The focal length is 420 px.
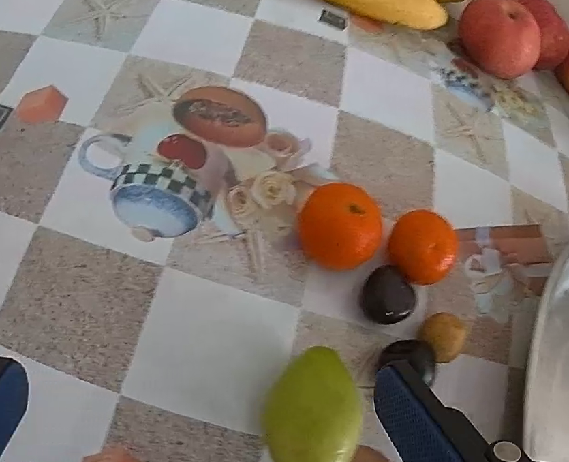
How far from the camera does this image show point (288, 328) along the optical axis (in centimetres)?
18.8

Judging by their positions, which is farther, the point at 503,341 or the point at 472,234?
the point at 472,234

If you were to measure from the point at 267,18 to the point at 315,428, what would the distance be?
0.25 metres

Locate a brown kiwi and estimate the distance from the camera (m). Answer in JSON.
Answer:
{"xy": [444, 336], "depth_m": 0.183}

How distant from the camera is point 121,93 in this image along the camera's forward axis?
0.708ft

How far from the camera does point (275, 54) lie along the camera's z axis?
0.827 feet

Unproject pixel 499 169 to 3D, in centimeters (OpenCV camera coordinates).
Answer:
(15.3, -4.2, 26.5)

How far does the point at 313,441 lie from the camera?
0.458ft

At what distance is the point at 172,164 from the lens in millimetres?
206

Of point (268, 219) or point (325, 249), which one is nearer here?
point (325, 249)

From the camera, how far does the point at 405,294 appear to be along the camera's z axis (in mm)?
189

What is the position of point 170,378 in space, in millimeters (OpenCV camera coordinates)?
(-47, 63, 165)

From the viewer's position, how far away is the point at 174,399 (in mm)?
162

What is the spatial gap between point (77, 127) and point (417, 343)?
203mm

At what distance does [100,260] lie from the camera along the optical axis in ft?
0.58

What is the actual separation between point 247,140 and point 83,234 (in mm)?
99

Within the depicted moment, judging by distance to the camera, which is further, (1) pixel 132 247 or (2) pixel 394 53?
(2) pixel 394 53

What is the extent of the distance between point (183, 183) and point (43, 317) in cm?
9.4

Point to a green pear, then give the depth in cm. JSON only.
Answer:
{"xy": [313, 414], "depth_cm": 14.4}
